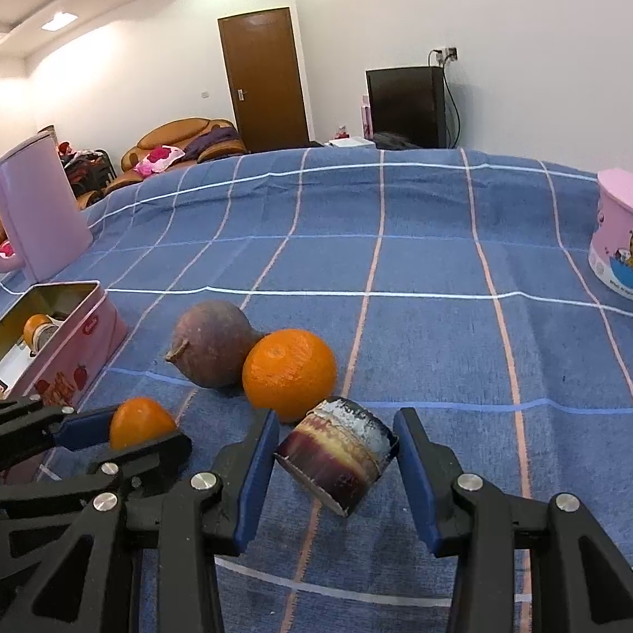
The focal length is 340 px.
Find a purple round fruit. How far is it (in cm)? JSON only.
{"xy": [214, 338], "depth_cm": 15.8}
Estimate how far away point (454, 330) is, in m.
0.196
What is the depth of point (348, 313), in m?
0.222
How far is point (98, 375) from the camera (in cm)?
20.7
